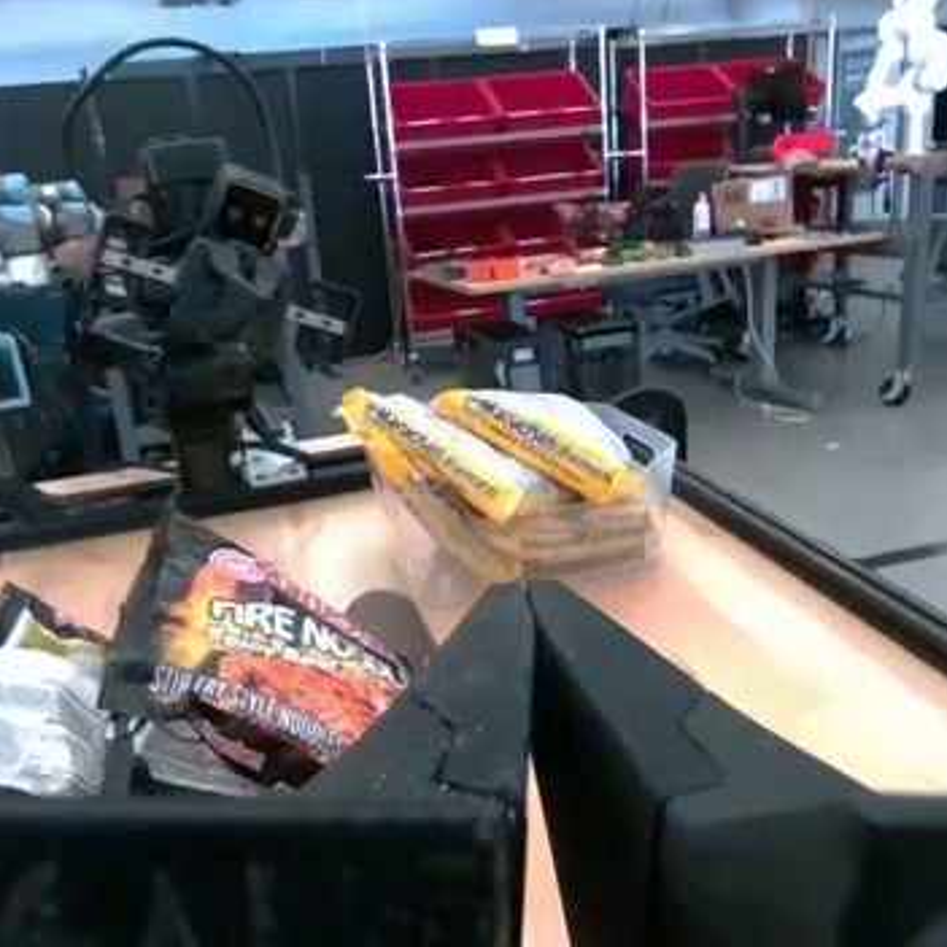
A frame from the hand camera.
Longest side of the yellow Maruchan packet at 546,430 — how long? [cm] roughly 11.6 centimetres
